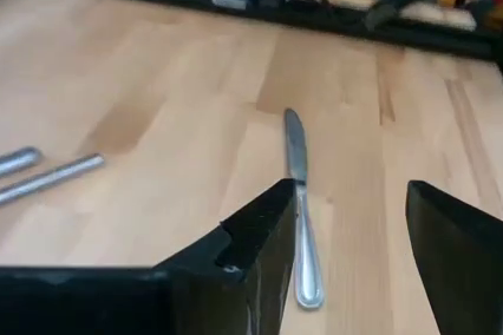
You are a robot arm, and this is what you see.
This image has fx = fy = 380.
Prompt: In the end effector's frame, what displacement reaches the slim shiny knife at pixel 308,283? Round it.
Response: Left 1 centimetre, down 14 centimetres, forward 13 centimetres

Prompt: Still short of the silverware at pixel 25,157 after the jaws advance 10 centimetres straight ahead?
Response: Yes

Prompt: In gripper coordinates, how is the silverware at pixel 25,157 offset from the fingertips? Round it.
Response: Left 25 centimetres, down 8 centimetres, forward 20 centimetres

